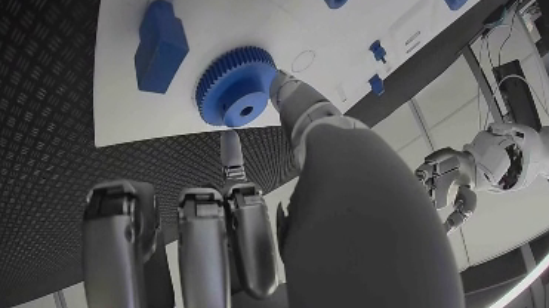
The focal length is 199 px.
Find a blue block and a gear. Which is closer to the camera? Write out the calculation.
Blue block: at (160, 46), depth ≈ 5.6 cm
Gear: at (238, 88), depth ≈ 12.0 cm
Compare the depths: 5.6 < 12.0
Answer: blue block
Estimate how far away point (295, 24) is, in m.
0.118
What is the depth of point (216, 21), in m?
0.088
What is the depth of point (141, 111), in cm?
10.9
